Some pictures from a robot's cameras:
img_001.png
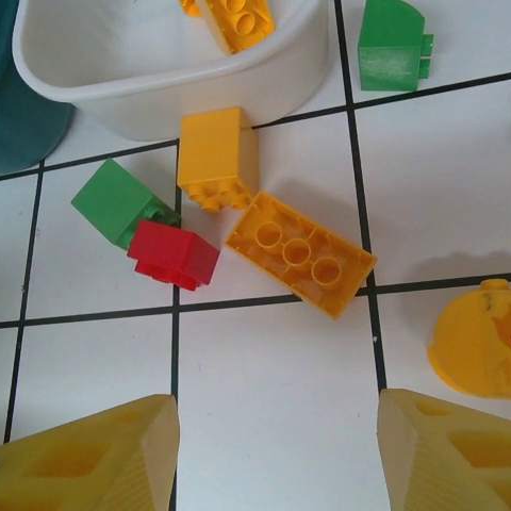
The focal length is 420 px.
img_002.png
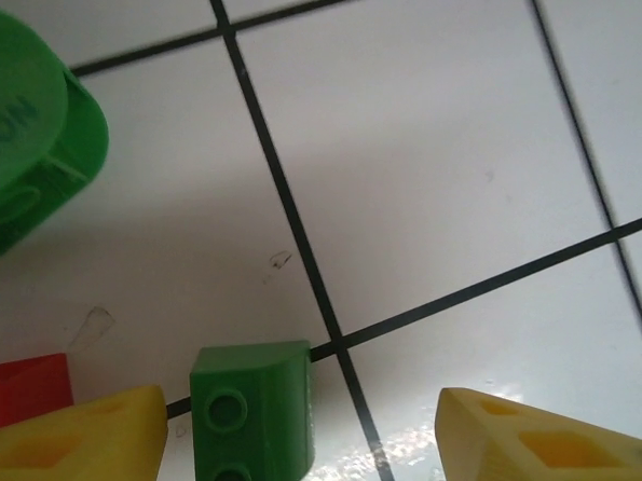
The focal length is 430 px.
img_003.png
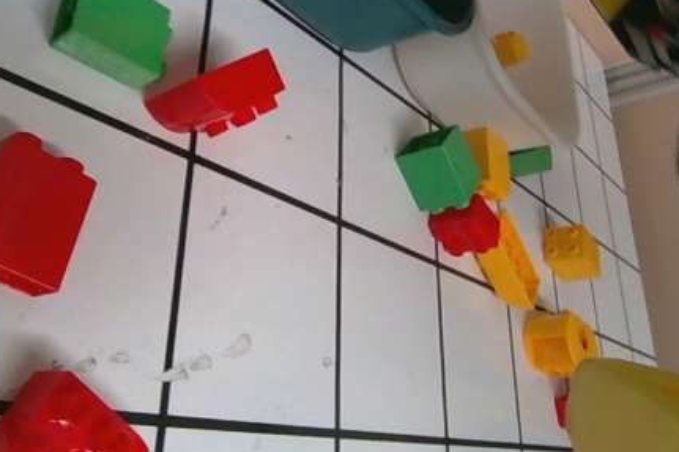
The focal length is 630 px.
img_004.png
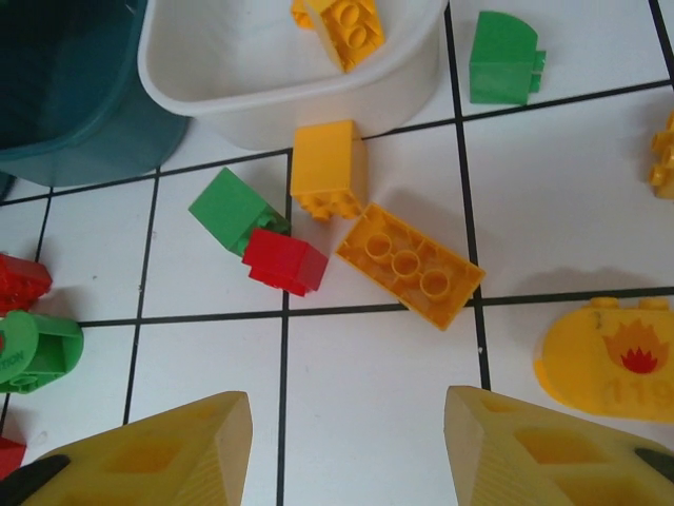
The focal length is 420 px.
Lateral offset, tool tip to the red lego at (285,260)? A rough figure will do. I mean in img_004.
3 cm left
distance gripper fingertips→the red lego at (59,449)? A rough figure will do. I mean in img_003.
10 cm
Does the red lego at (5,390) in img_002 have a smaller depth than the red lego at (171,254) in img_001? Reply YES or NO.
YES
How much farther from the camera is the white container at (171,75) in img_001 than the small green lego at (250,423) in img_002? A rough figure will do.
8 cm
